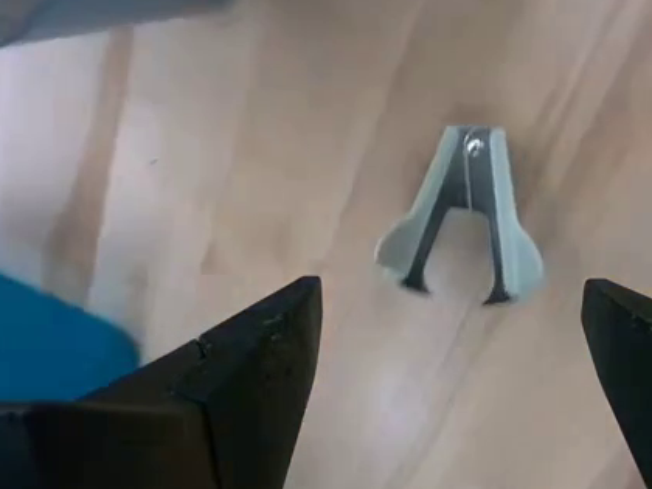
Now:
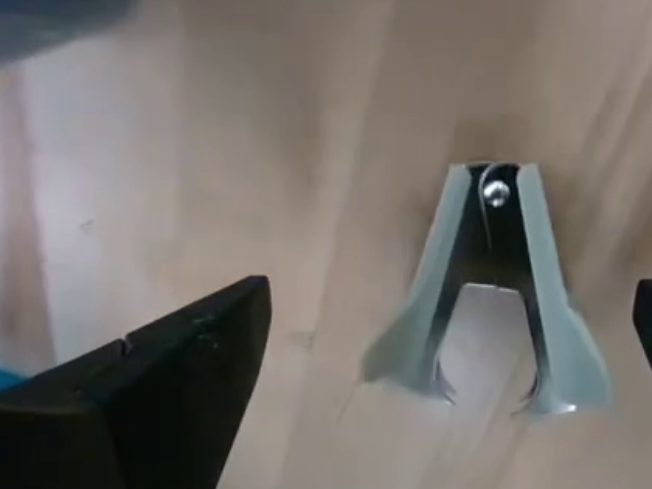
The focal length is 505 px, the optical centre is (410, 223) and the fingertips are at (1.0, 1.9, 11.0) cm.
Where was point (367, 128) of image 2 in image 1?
[388, 99]
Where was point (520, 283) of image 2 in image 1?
[487, 209]
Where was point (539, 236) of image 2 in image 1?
[502, 177]
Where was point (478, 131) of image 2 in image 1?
[465, 106]
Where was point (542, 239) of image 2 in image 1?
[504, 180]
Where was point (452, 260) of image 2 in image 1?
[441, 191]
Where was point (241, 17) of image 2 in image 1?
[312, 14]
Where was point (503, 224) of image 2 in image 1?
[478, 168]
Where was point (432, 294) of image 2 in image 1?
[425, 214]
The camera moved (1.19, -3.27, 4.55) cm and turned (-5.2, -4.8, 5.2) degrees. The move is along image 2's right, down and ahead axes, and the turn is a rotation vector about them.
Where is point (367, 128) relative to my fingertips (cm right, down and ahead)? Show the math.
Same point in image 1: (388, 99)
Lens distortion: small
With the camera's turn undone = (388, 99) rotated by (5.2, 4.8, -5.2) degrees = (417, 50)
Shift in y = 50 - 128 = -78 px
Pixels from centre = 50 - 223 = -173 px
Depth = (focal length * move down - pixels from centre * move ahead) / shift = (505 * (-3.27) - (-173) * 4.55) / (-78) = (-1651.35 - (-787.15)) / (-78) = -864.2 / (-78) = 11.1 cm
Right of the camera = (x - centre x) * depth / focal length = (367 - 410) * 11.1 / 505 = -0.9 cm
Down from the camera = (y - centre y) * depth / focal length = (128 - 223) * 11.1 / 505 = -2.1 cm
From the fingertips = (right, down, depth) - fingertips = (-0.9, -2.1, 11.1) - (1.0, 1.9, 11.0) = (-1.9, -4.0, 0.1) cm
Between the fingers? no
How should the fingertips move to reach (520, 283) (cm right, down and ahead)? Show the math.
Same point in image 1: (487, 209)
Lens distortion: small
With the camera's turn undone = (487, 209) rotated by (5.2, 4.8, -5.2) degrees = (528, 153)
Shift in y = 153 - 283 = -130 px
Pixels from centre = 153 - 223 = -70 px
Depth = (focal length * move down - pixels from centre * move ahead) / shift = (505 * (-3.27) - (-70) * 4.55) / (-130) = (-1651.35 - (-318.5)) / (-130) = -1332.85 / (-130) = 10.3 cm
Right of the camera = (x - centre x) * depth / focal length = (520 - 410) * 10.3 / 505 = 2.2 cm
Down from the camera = (y - centre y) * depth / focal length = (283 - 223) * 10.3 / 505 = 1.2 cm
From the fingertips = (right, down, depth) - fingertips = (2.2, 1.2, 10.3) - (1.0, 1.9, 11.0) = (1.2, -0.7, -0.7) cm
Between the fingers? yes
